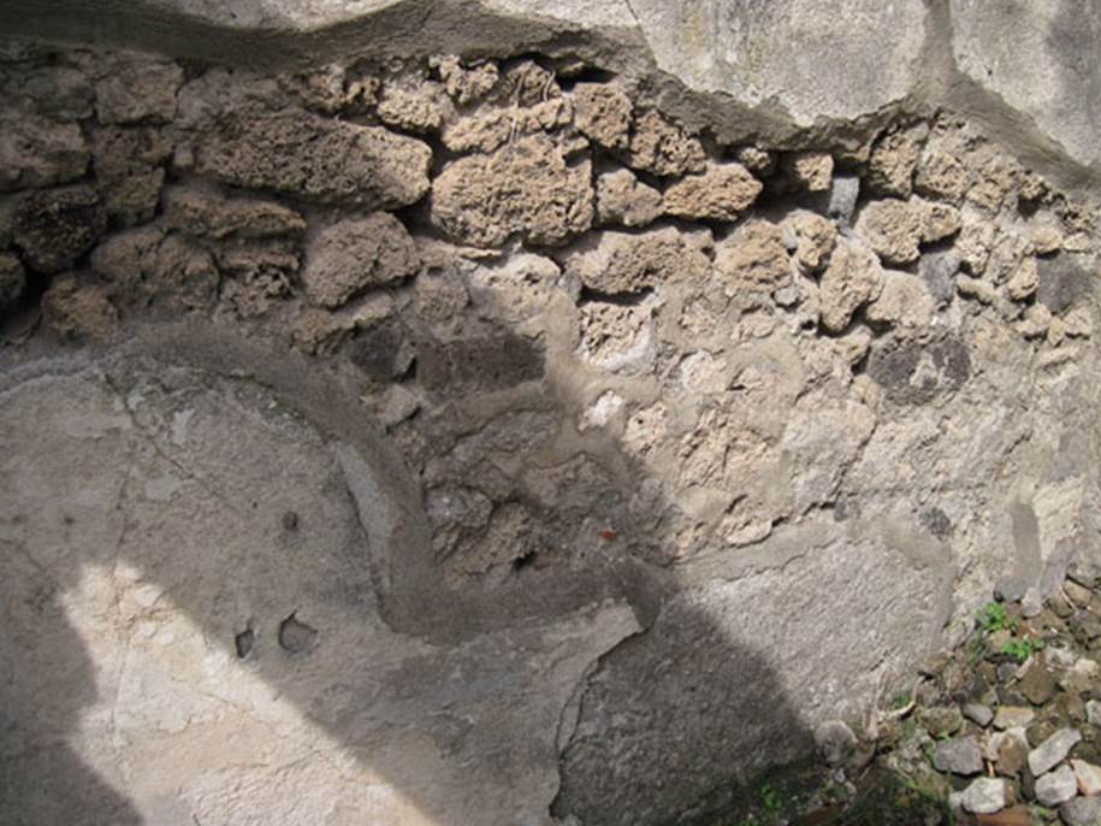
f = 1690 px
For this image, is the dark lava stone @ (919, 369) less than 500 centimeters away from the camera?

yes

